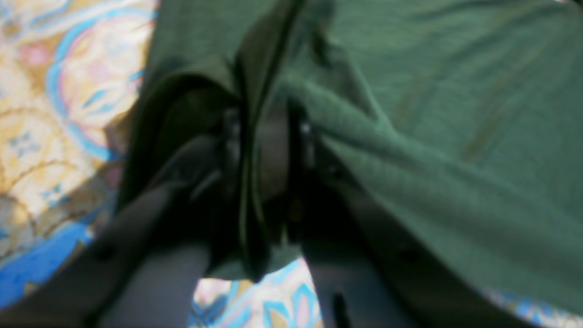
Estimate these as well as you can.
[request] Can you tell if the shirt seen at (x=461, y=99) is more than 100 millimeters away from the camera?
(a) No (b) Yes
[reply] b
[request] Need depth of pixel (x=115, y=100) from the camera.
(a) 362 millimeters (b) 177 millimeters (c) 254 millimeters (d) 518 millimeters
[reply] b
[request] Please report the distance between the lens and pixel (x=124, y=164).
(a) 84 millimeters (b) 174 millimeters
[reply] b
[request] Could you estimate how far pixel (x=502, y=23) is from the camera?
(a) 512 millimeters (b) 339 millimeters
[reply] b
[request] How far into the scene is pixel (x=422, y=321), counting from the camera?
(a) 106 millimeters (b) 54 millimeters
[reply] b
